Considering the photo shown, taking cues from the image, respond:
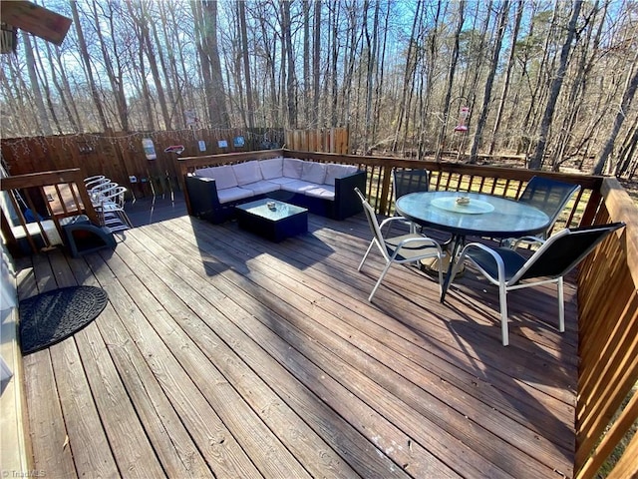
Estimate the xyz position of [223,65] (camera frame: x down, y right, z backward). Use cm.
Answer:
(-768, -420, -1205)

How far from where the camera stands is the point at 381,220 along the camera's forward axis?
4105mm

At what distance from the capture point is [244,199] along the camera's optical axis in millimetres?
4289

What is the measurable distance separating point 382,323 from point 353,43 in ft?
36.2

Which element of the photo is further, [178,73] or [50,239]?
[178,73]

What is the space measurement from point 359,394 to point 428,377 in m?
0.44

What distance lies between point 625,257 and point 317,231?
2885 mm

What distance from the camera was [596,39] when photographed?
8023mm

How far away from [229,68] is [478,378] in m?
14.1

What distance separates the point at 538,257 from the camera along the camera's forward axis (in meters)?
1.60

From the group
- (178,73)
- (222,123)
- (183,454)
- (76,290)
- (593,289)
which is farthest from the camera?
(178,73)

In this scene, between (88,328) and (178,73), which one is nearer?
(88,328)

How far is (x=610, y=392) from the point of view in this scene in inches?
42.6

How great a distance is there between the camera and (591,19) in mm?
7559

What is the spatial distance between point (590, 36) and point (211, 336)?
1254 cm

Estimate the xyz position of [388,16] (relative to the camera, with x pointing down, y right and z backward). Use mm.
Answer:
(-8229, 2559, -10078)

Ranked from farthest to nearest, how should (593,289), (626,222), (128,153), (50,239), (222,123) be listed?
1. (222,123)
2. (128,153)
3. (50,239)
4. (593,289)
5. (626,222)

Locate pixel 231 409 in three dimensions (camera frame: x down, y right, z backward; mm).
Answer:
(911, -468, -1463)

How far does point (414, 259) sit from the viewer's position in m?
2.16

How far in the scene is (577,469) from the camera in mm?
1170

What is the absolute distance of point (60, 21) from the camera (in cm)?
226

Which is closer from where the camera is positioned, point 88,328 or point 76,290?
point 88,328

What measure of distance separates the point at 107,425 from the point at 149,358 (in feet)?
1.41
